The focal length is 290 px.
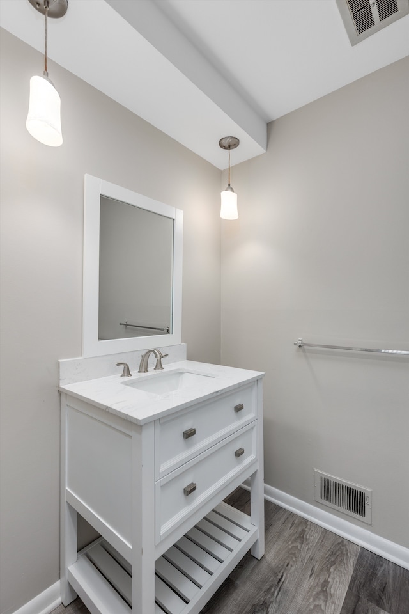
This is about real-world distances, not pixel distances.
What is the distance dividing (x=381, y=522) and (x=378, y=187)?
1.66m

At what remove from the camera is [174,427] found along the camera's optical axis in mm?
1011

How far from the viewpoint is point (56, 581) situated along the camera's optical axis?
1.21 m

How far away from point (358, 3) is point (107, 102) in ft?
3.71

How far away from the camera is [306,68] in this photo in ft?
4.83

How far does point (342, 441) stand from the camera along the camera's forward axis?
1576mm

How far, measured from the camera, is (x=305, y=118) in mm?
1740

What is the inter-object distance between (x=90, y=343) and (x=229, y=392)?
66 cm

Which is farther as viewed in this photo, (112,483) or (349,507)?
(349,507)

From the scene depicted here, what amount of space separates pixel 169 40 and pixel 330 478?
225cm

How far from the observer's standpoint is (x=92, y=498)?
108 centimetres

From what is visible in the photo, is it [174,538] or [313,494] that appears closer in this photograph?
[174,538]

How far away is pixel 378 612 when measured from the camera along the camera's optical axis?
115 centimetres

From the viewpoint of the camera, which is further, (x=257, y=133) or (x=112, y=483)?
(x=257, y=133)

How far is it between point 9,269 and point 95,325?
41 centimetres

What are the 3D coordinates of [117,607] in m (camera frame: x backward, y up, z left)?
(-1.04, -1.06, 0.31)

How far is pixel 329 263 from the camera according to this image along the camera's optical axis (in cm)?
163

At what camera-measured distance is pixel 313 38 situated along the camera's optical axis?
1.31 meters

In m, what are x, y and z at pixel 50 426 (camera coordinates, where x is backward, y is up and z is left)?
(-1.22, -0.49, 0.64)

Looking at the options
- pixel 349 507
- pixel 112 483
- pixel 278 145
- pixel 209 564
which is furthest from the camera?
pixel 278 145

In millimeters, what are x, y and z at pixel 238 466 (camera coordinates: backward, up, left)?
(-1309, -711, -150)

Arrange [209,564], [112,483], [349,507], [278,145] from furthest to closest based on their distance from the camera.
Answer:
[278,145] → [349,507] → [209,564] → [112,483]

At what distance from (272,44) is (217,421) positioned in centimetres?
170
